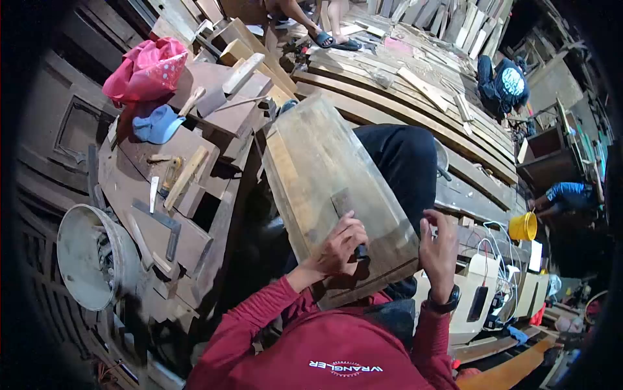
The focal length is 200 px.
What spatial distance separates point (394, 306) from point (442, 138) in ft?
4.360

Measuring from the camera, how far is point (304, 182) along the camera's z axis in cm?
50.9

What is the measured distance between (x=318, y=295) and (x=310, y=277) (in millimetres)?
80

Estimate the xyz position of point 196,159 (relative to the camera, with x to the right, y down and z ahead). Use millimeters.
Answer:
(-332, -87, 462)

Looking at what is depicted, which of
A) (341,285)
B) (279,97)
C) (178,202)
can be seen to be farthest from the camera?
(279,97)

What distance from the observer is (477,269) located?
1.818 ft

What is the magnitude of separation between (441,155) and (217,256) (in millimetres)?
1422

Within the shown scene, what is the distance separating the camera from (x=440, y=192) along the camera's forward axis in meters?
1.252

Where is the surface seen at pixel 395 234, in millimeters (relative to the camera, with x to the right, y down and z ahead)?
(158, 88, 381)

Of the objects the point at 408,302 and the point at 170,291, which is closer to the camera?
the point at 408,302

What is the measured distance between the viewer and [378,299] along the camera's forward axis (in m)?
0.415

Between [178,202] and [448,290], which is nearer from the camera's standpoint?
[448,290]

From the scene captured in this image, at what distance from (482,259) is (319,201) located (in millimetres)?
725

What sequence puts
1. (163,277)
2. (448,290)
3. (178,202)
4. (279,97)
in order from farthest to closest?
(279,97), (163,277), (178,202), (448,290)

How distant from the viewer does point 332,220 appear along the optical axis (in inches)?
17.60

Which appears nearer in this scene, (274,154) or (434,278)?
(434,278)

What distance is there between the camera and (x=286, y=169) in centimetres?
54.5

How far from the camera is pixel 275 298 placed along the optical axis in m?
0.379

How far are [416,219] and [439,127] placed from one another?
1.244 m

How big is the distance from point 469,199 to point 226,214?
1.770 metres

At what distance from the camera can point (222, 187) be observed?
699 mm

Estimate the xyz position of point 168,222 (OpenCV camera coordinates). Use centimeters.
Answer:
(-41.8, 8.6, 43.4)

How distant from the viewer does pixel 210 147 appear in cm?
48.9
